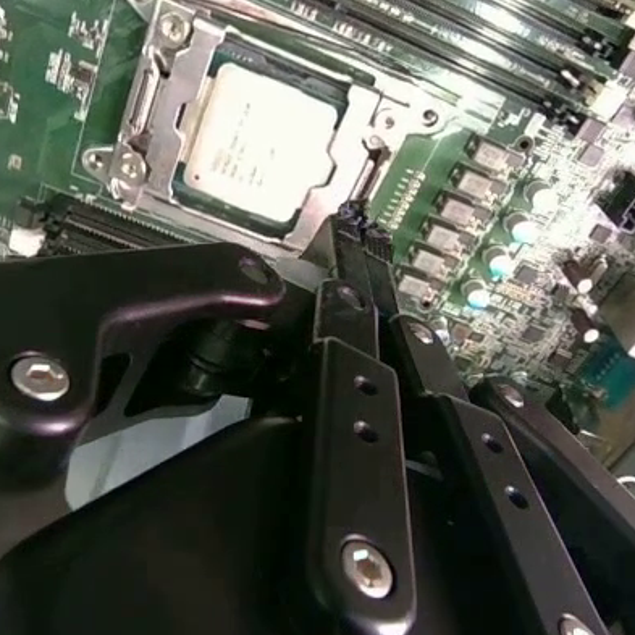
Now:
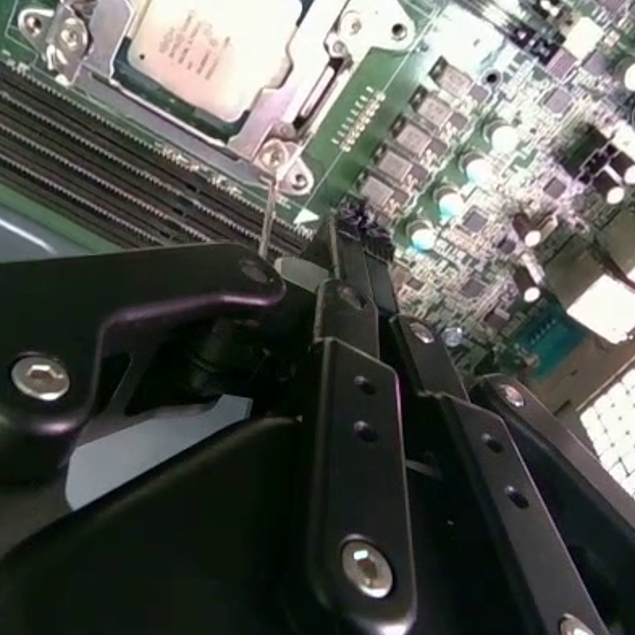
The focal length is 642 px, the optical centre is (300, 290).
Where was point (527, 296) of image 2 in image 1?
[588, 337]
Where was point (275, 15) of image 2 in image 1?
[313, 123]
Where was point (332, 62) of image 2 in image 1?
[371, 155]
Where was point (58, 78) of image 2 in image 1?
[124, 204]
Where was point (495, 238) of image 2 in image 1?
[547, 286]
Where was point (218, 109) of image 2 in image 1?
[271, 211]
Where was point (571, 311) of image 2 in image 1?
[630, 345]
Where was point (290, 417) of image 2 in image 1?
on the gripper
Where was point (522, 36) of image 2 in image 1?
[549, 105]
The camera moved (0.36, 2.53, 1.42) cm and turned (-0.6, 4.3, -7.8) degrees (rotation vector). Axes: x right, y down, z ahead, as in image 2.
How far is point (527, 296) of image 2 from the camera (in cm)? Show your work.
In image 1: (588, 337)
Lens distortion: small
Without the rotation = (588, 337) rotated by (0.6, -4.3, 7.8) degrees = (524, 363)
Disparity in y = 363 − 296 = 67 px
Pixels from centre = 363 − 290 = 73 px
Depth = (focal length × move down − pixels from centre × move ahead) / disparity = (642 × 2.53 − 73 × 1.42) / 67 = (1624.26 − 103.66) / 67 = 1520.6 / 67 = 22.7 cm
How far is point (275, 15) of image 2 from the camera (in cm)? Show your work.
In image 1: (313, 123)
Lens distortion: small
Without the rotation = (313, 123) rotated by (0.6, -4.3, 7.8) degrees = (288, 116)
Disparity in y = 116 − 15 = 101 px
Pixels from centre = 116 − 290 = -174 px
Depth = (focal length × move down − pixels from centre × move ahead) / disparity = (642 × 2.53 − (-174) × 1.42) / 101 = (1624.26 − (-247.08)) / 101 = 1871.34 / 101 = 18.5 cm
